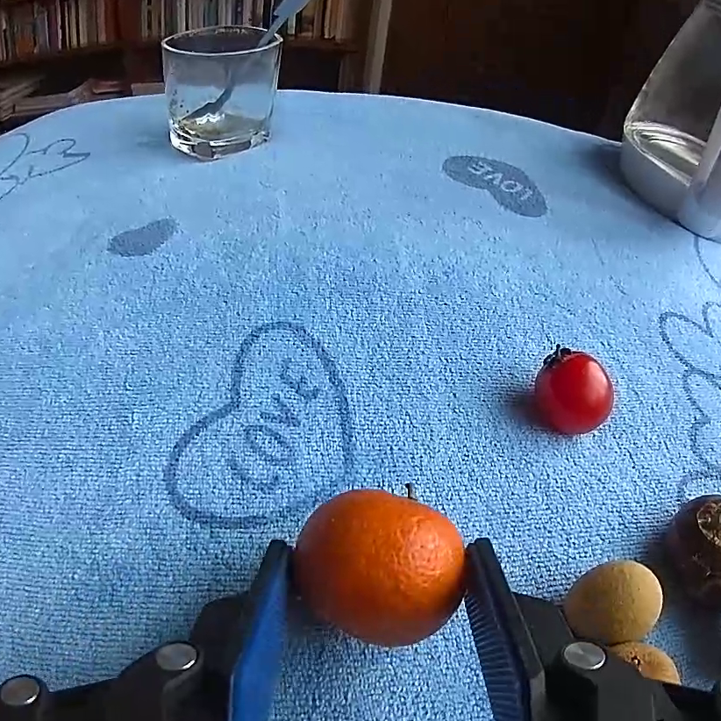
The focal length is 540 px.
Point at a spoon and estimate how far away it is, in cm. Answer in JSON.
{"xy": [221, 90], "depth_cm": 26.8}
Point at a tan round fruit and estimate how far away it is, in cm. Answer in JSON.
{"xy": [612, 599], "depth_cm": 12.7}
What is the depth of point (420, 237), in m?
0.25
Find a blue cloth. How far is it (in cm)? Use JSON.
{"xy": [35, 406], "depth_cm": 15.9}
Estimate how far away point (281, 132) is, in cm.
32.7
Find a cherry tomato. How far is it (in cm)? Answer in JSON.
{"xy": [574, 390], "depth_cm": 17.6}
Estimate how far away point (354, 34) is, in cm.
138.8
